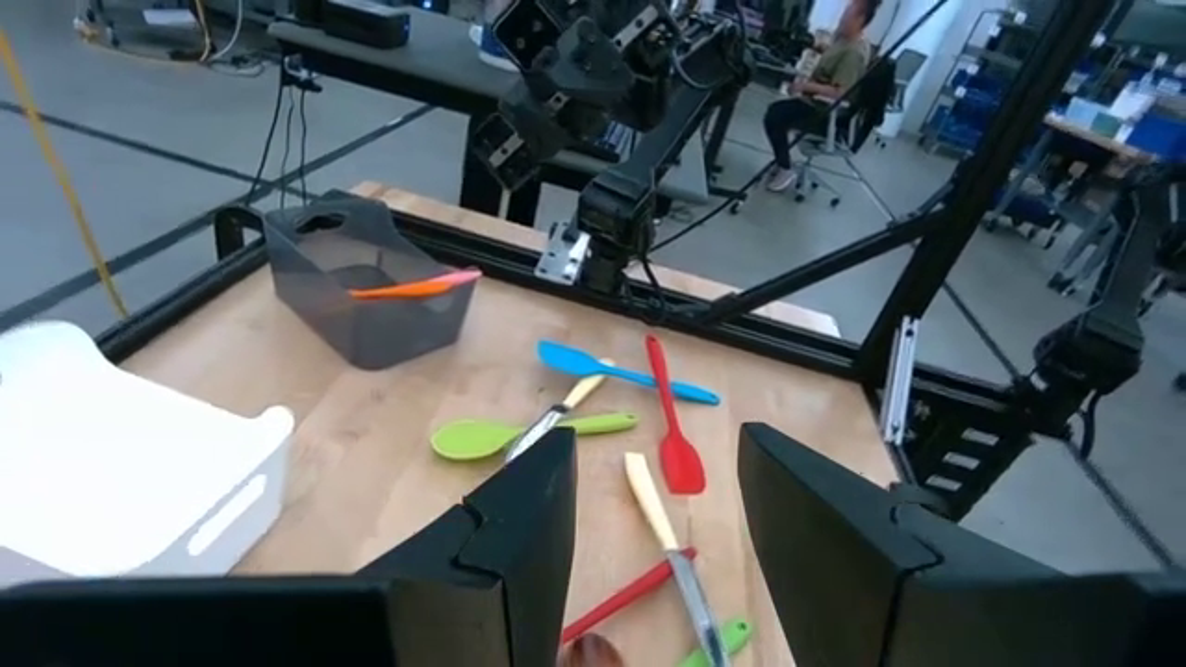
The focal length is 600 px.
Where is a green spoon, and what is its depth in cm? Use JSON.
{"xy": [471, 438], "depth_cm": 50.5}
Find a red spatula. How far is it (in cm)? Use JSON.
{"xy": [681, 464], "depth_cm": 55.6}
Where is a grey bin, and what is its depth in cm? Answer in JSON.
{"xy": [340, 251], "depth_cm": 68.2}
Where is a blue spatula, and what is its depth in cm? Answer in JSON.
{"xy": [562, 358], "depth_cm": 60.9}
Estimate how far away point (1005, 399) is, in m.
0.796
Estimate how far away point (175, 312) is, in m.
0.545
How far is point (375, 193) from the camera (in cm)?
88.3
